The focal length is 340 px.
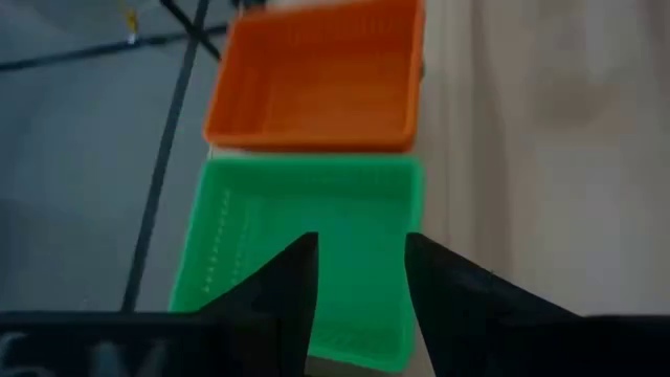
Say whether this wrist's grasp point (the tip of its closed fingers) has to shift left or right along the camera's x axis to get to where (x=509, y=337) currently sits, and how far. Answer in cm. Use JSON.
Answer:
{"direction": "right", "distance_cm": 1.8}

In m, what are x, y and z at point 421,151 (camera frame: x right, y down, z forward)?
(0.071, -0.034, 0.288)

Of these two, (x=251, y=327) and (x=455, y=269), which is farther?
(x=455, y=269)

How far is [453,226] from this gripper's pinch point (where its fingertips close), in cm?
17.5

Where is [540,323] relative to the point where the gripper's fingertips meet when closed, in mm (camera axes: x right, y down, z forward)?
(20, 0, -60)

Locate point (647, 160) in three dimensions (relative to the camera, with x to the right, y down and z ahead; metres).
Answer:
(0.218, -0.022, 0.236)

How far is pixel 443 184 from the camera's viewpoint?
0.902ft

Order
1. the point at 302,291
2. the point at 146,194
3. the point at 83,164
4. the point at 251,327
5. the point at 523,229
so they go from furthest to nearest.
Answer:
the point at 83,164 > the point at 146,194 > the point at 523,229 > the point at 302,291 > the point at 251,327

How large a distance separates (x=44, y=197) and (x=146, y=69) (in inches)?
26.55

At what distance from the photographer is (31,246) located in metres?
1.335

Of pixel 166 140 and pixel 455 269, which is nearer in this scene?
pixel 455 269

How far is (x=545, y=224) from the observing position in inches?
9.64

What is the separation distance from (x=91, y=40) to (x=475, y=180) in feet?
6.835

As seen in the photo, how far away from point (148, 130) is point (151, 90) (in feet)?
0.595

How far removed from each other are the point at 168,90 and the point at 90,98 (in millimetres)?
433

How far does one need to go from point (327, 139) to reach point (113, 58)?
1.722 meters

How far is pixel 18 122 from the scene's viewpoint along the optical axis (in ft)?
5.178

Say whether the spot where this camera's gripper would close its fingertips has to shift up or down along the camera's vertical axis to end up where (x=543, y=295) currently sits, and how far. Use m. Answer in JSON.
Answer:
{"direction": "down", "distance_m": 0.053}

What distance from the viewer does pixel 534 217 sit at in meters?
0.248

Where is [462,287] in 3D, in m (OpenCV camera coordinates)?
(0.026, 0.020, 0.070)

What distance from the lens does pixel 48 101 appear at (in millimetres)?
1550

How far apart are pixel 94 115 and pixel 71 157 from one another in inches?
7.79

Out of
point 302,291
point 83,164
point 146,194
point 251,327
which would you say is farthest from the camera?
point 83,164

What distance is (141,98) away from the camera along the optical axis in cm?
136.2

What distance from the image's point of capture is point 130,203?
4.035 feet

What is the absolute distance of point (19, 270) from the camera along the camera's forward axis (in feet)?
4.334

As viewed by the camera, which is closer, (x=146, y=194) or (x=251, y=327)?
(x=251, y=327)
